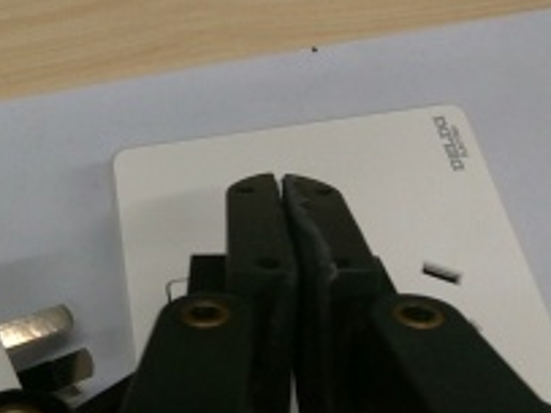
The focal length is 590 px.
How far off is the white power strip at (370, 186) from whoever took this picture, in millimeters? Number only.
132
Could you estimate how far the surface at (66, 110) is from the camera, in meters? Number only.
0.164
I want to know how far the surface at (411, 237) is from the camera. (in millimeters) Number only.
127
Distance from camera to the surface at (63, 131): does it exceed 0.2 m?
No.
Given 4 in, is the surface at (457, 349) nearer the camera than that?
Yes.
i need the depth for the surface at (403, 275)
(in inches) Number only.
4.9
